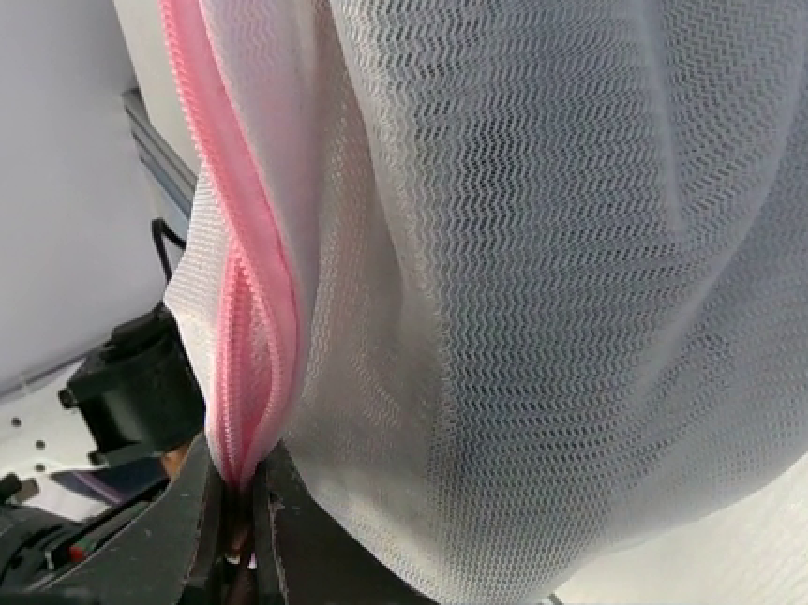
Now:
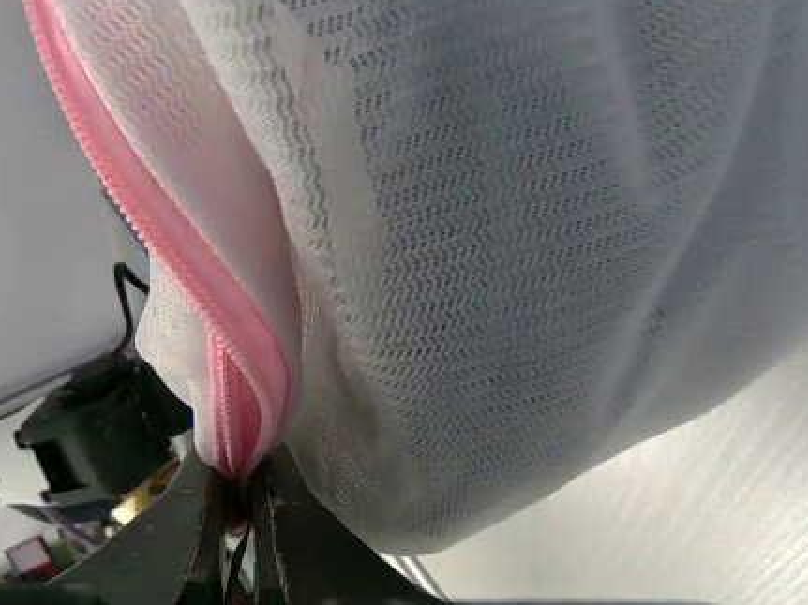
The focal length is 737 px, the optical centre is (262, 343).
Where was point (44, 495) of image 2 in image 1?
[92, 456]
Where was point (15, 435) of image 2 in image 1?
[61, 395]
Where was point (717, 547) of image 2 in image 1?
out of view
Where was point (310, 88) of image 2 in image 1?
out of view
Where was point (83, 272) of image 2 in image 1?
[123, 240]
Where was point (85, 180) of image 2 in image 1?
[121, 145]
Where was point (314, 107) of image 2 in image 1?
out of view
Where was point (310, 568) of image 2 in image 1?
on the gripper
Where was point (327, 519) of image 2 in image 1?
on the gripper
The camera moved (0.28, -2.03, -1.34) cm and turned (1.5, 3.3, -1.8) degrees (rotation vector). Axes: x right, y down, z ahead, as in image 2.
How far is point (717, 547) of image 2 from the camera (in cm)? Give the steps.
In image 1: out of view, so can't triangulate
Depth by eye ~ 18.0 cm
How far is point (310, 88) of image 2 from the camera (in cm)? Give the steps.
In image 1: out of view, so can't triangulate
Depth by eye ~ 8.8 cm
